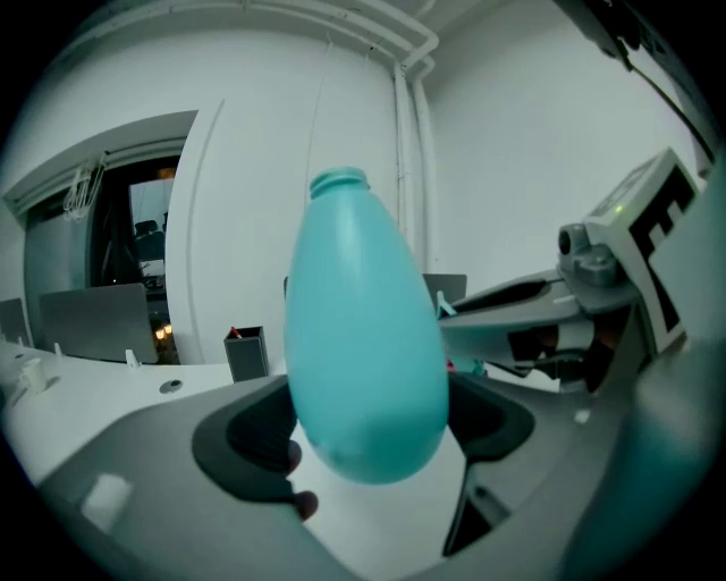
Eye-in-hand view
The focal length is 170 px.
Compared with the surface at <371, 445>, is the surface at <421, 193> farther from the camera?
Yep.
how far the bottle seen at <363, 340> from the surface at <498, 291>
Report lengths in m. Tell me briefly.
Somewhere around 0.139 meters.
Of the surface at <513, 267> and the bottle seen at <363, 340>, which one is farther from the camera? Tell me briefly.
The surface at <513, 267> is deeper.
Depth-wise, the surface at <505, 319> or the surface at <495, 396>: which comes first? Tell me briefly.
That's the surface at <495, 396>.
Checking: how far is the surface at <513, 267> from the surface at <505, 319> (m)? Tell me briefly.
Around 0.841 meters, point to point.
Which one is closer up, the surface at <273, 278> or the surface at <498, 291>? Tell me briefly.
The surface at <498, 291> is closest.
